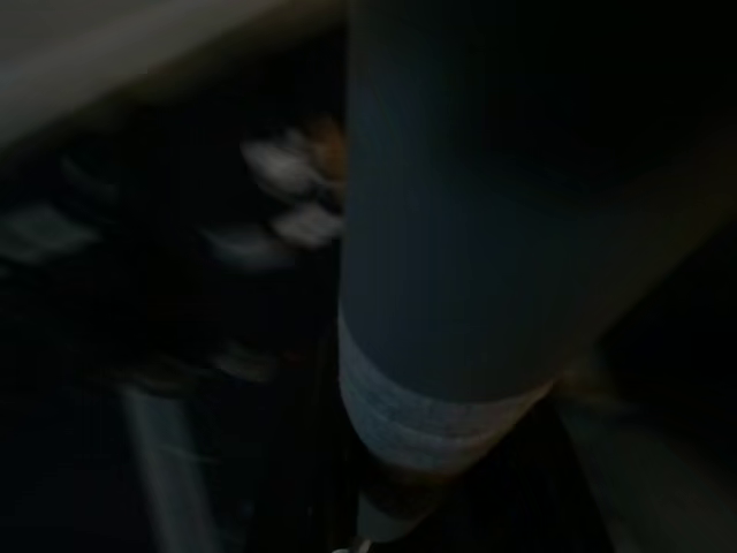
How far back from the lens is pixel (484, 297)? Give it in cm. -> 4.2 centimetres
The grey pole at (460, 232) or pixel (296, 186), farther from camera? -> Pixel (296, 186)
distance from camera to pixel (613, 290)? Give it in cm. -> 4.4 centimetres
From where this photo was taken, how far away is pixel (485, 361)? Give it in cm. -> 4.7 centimetres
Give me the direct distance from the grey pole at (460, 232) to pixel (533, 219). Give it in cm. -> 0.6 centimetres
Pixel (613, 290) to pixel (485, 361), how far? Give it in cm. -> 1.4 centimetres
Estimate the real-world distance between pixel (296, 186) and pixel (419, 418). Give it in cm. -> 61.6 centimetres
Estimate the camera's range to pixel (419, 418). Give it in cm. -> 5.6 centimetres
